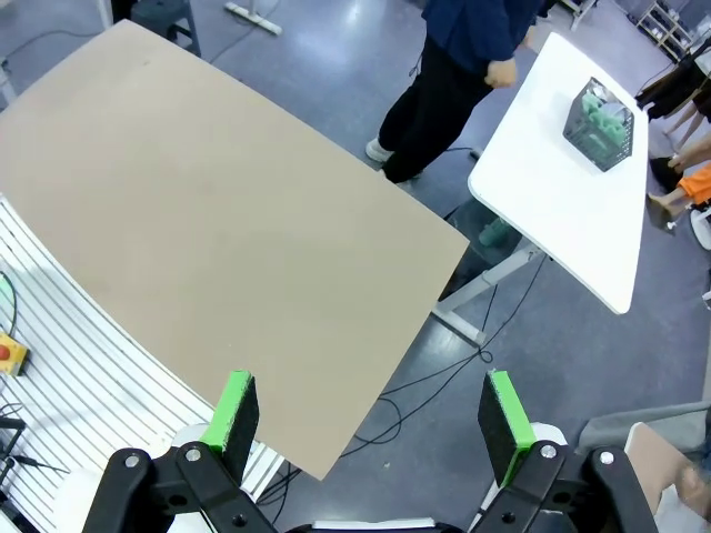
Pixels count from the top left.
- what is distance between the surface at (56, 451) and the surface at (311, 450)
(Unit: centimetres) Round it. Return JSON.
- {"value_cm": 58}
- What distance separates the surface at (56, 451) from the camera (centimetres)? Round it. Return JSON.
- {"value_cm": 64}
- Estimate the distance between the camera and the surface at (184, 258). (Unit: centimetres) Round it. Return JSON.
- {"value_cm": 72}
